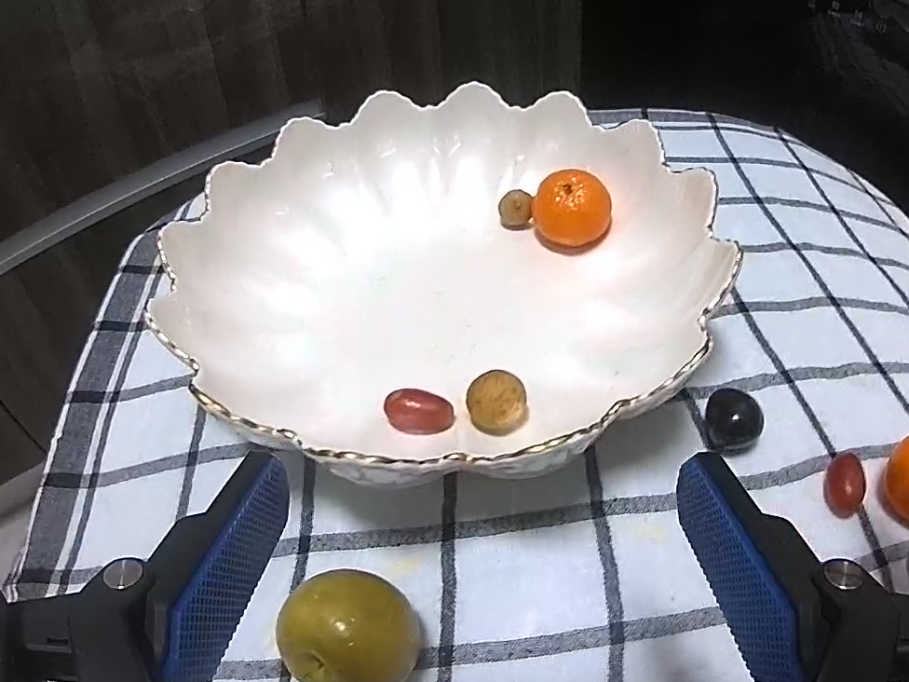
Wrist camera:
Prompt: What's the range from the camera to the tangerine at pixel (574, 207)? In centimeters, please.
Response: Roughly 31.6 cm

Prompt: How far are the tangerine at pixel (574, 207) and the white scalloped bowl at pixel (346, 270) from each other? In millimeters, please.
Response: Roughly 138 mm

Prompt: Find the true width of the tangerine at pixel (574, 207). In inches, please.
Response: Roughly 1.8 in

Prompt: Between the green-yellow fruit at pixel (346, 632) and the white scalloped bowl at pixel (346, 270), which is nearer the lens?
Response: The green-yellow fruit

